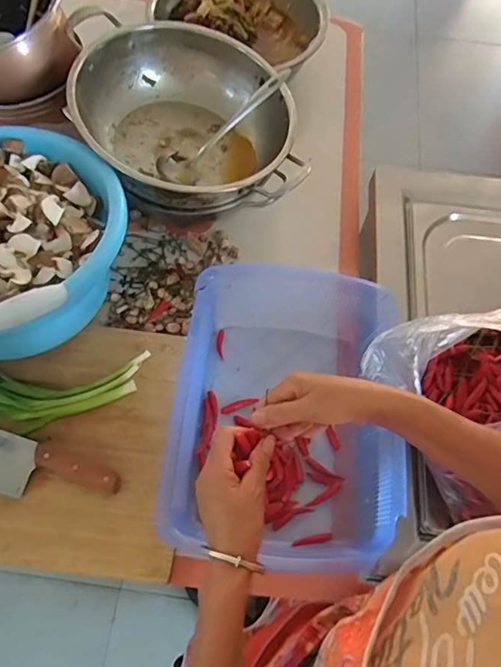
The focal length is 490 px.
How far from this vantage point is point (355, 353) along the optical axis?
76.0 centimetres

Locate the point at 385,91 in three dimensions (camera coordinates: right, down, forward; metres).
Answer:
(0.491, -0.877, 1.832)

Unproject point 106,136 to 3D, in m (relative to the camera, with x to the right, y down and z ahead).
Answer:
(-0.226, -0.309, 0.786)

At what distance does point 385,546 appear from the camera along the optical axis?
1.800 feet

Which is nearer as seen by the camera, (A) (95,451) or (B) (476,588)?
(B) (476,588)

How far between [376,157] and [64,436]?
153.3 centimetres

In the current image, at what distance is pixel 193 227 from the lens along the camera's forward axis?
82.7 cm

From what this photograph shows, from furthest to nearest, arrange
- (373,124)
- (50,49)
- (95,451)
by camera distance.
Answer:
(373,124) → (50,49) → (95,451)

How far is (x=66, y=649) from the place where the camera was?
46.54 inches

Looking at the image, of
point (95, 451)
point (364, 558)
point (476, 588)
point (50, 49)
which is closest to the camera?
point (476, 588)

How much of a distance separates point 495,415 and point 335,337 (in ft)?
0.837

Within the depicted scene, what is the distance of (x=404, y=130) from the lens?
187.2 cm

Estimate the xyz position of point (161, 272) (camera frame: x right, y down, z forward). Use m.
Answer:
(-0.142, -0.097, 0.792)

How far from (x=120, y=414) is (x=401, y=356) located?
375 millimetres

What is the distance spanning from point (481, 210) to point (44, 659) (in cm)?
137.3

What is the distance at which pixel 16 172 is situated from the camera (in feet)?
2.308

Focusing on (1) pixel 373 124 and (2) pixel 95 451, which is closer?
(2) pixel 95 451

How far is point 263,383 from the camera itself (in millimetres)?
731

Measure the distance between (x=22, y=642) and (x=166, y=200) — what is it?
1.131 meters

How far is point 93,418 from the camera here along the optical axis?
2.174ft

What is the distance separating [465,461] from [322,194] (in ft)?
2.123

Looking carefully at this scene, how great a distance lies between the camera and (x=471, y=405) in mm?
606

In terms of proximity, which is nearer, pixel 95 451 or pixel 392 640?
pixel 392 640
